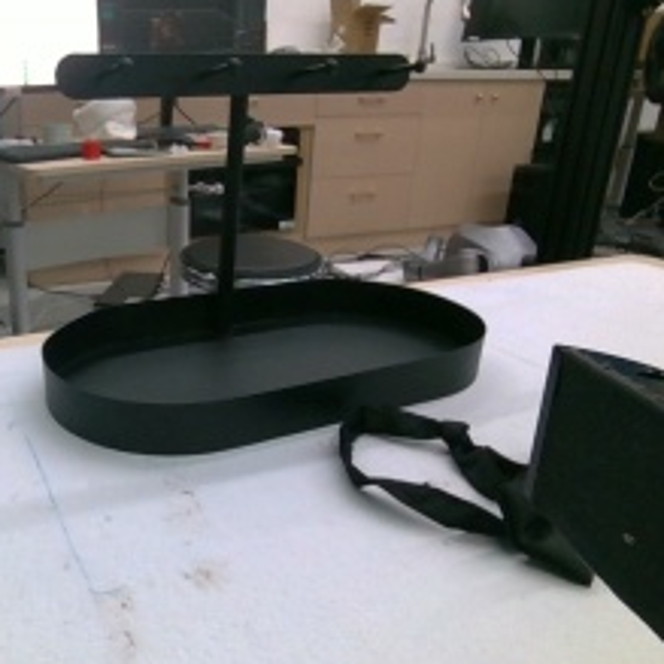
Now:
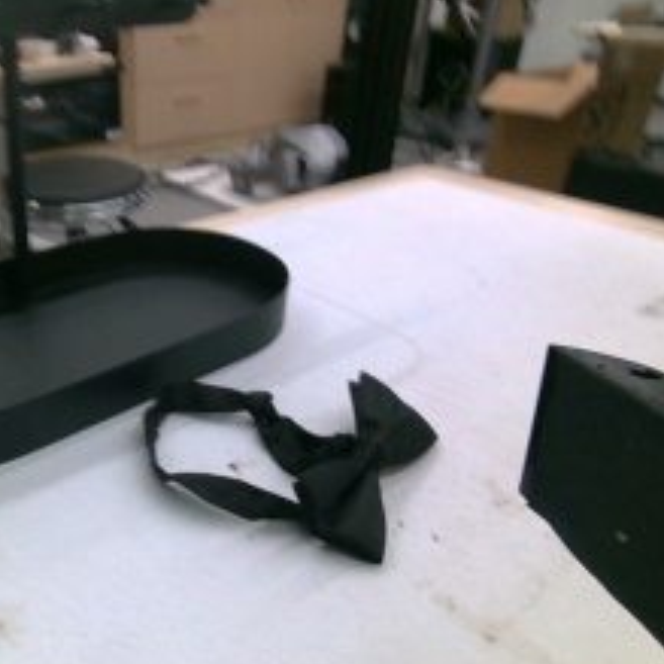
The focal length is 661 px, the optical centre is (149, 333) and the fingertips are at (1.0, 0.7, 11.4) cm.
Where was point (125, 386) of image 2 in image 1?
[320, 406]
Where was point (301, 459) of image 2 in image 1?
[501, 481]
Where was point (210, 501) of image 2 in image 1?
[408, 504]
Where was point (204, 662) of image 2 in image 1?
[402, 634]
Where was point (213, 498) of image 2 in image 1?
[411, 502]
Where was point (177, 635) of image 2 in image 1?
[374, 608]
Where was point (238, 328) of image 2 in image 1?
[430, 368]
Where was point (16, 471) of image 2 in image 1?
[218, 461]
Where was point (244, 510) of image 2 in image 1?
[441, 517]
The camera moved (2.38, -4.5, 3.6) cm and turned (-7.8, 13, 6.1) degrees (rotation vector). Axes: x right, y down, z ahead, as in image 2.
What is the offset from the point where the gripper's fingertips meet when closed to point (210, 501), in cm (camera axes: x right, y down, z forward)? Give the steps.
In image 1: (408, 504)
Lens distortion: small
Corrected for the turn = (408, 504) rotated by (7.8, -13, -6.1) degrees = (253, 385)
Parallax in y = 385 - 501 = -116 px
Pixels from centre = 385 - 333 = 52 px
Depth = (focal length × move down - pixels from centre × move ahead) / parallax = (661 × (-4.5) - 52 × 3.6) / (-116) = (-2974.5 - 187.2) / (-116) = -3161.7 / (-116) = 27.3 cm
Right of the camera = (x - centre x) × depth / focal length = (210 - 149) × 27.3 / 661 = 2.5 cm
Down from the camera = (y - centre y) × depth / focal length = (501 - 333) × 27.3 / 661 = 6.9 cm
From the fingertips = (right, down, depth) - fingertips = (2.5, 6.9, 27.3) - (1.0, 0.7, 11.4) = (1.5, 6.2, 15.9) cm
Is that point where the fingertips would close? no
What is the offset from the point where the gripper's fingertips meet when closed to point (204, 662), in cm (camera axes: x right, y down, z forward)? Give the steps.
In image 1: (402, 634)
Lens distortion: small
Corrected for the turn = (402, 634) rotated by (7.8, -13, -6.1) degrees = (256, 499)
Parallax in y = 499 - 662 = -163 px
Pixels from centre = 499 - 333 = 166 px
Depth = (focal length × move down - pixels from centre × move ahead) / parallax = (661 × (-4.5) - 166 × 3.6) / (-163) = (-2974.5 - 597.6) / (-163) = -3572.1 / (-163) = 21.9 cm
Right of the camera = (x - centre x) × depth / focal length = (204 - 149) × 21.9 / 661 = 1.8 cm
Down from the camera = (y - centre y) × depth / focal length = (662 - 333) × 21.9 / 661 = 10.9 cm
From the fingertips = (right, down, depth) - fingertips = (1.8, 10.9, 21.9) - (1.0, 0.7, 11.4) = (0.8, 10.2, 10.5) cm
Is that point where the fingertips would close? no
